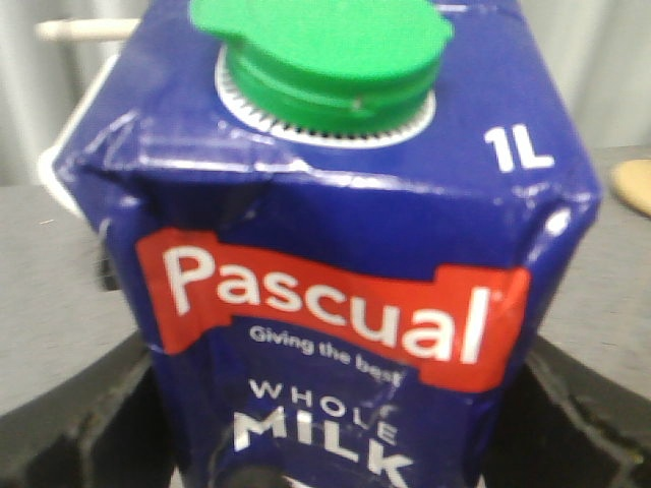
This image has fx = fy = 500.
deeper of the spot at pixel column 549, row 57 and the spot at pixel column 110, row 449: the spot at pixel column 549, row 57
range to the spot at pixel column 56, row 338: 13.3 inches
the spot at pixel column 353, row 323 distance to camera: 2.6 inches
distant one of the spot at pixel column 48, row 193, the spot at pixel column 135, row 384: the spot at pixel column 48, row 193
the spot at pixel column 434, row 115 range from camera: 2.4 inches
3D distance between the spot at pixel column 56, row 338 and the spot at pixel column 434, row 115: 13.8 inches
